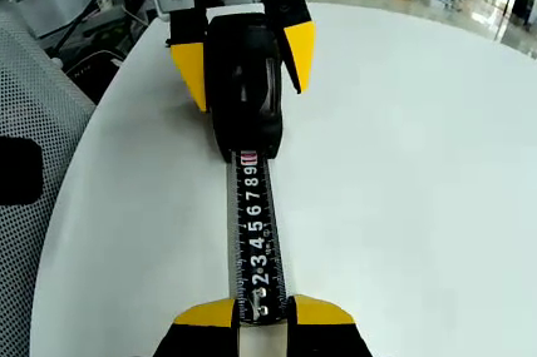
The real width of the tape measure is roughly 0.9 inches.
